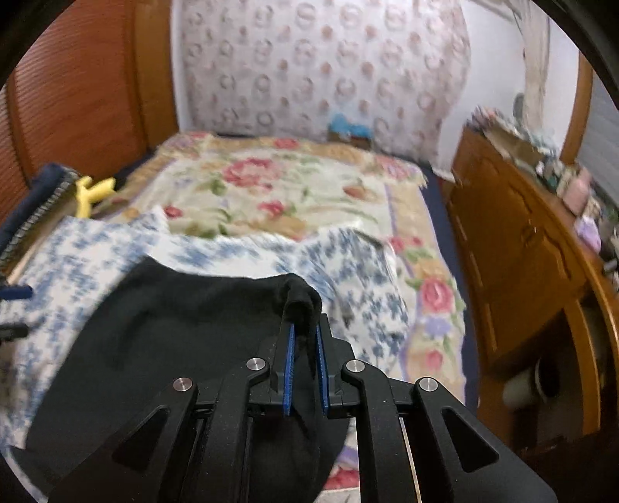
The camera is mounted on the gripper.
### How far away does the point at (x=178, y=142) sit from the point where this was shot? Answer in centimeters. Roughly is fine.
That's 109 cm.

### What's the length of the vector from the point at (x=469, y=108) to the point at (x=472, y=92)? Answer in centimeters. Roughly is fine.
Straight line: 14 cm.

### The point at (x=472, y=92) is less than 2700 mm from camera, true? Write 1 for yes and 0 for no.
1

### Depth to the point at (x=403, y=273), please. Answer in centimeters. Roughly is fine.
It's roughly 58 cm from the lens.

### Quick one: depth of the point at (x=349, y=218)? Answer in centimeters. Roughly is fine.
I'd estimate 73 cm.

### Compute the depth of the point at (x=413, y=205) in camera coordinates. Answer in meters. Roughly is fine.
About 0.82 m from the camera.

